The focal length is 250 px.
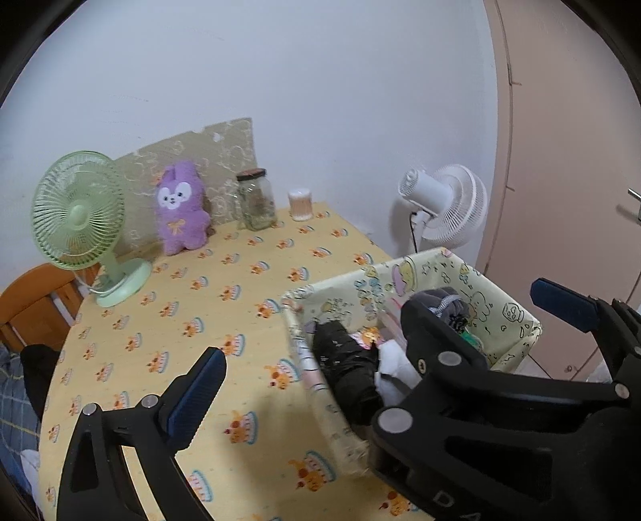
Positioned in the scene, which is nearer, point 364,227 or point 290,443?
point 290,443

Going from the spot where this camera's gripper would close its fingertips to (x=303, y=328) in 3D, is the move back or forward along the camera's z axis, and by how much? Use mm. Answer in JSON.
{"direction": "forward", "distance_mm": 106}

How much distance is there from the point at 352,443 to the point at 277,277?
1.081 feet

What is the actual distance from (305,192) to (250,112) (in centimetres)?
27.2

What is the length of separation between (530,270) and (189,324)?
1.287m

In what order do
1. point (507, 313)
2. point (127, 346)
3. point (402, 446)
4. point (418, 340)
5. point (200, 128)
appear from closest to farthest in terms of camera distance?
point (402, 446)
point (418, 340)
point (507, 313)
point (127, 346)
point (200, 128)

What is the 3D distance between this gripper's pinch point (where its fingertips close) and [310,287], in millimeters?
96

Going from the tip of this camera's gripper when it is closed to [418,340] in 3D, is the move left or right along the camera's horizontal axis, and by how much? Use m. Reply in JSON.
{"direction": "right", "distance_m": 0.035}

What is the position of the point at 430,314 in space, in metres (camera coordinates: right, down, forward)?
(0.042, 0.013, 0.090)

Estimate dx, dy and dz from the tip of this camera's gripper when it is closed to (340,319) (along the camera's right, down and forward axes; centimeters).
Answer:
(1.8, 0.5, 12.0)

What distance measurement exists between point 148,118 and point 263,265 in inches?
19.96

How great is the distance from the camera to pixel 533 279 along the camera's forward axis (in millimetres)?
849

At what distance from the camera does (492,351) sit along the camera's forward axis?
0.686 feet

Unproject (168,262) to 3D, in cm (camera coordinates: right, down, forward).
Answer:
(-37.0, -4.4, 50.5)

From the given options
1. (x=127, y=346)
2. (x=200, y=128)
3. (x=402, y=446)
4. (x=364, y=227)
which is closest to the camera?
(x=402, y=446)

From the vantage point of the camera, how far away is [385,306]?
0.248m

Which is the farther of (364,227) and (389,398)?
(364,227)

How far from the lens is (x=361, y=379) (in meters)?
0.159

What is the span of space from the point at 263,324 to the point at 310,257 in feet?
0.579

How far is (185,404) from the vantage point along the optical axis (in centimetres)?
6.8

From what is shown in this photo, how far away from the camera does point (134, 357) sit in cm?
28.1

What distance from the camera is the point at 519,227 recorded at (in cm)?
85.3

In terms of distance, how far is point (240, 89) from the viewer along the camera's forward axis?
18.30 inches

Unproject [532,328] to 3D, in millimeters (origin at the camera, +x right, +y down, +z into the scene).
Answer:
(188, 43, 160)

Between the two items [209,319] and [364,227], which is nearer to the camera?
[209,319]

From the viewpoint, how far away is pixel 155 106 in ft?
1.288

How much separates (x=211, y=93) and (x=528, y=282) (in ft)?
4.671
